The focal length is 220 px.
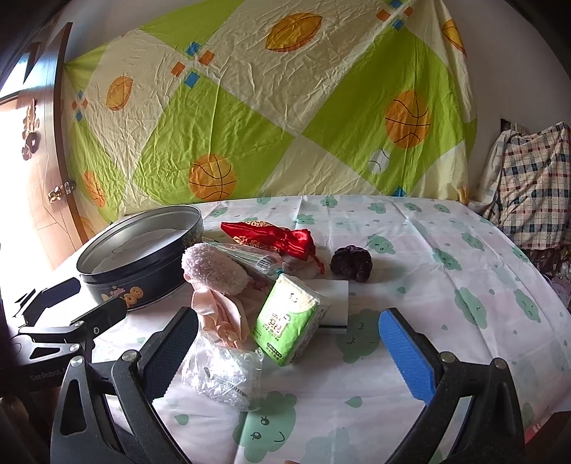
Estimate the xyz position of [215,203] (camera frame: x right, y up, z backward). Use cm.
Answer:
(-21.1, 12.1, -60.5)

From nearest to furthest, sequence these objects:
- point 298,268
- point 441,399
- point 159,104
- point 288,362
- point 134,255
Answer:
point 441,399
point 288,362
point 298,268
point 134,255
point 159,104

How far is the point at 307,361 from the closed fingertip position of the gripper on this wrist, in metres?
0.086

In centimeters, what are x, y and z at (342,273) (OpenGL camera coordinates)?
(6.7, -3.5, -26.7)

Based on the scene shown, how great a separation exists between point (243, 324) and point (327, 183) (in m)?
0.472

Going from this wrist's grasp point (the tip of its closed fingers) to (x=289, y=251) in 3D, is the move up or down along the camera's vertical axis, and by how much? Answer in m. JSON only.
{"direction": "up", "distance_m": 0.030}

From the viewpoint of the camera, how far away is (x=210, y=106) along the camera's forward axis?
1.485 ft

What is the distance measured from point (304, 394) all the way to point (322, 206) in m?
0.429

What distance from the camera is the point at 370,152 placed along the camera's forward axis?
50.1cm

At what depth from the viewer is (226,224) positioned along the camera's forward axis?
275 mm

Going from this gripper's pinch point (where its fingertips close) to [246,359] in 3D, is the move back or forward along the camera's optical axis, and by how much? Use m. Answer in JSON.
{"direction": "forward", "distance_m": 0.027}

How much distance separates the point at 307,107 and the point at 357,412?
1.830ft

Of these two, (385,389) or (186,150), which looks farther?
(186,150)

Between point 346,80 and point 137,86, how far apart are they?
23.44 inches

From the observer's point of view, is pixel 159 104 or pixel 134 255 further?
pixel 159 104

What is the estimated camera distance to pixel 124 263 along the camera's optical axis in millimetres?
352

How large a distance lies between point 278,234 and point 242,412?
191mm

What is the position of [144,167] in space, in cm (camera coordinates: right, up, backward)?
(-45.2, 24.5, -54.9)

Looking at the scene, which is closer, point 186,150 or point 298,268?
point 298,268

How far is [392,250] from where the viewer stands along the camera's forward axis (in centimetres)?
32.2

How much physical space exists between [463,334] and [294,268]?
0.213 meters

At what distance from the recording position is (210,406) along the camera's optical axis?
14.0 centimetres

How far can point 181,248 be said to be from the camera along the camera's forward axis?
0.929ft

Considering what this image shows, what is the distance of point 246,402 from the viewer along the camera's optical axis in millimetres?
135

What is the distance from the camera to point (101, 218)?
705 mm

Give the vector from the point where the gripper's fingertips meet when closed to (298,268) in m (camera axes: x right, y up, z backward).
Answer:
(0.012, 0.008, -0.143)

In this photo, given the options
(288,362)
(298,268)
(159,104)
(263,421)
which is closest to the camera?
(263,421)
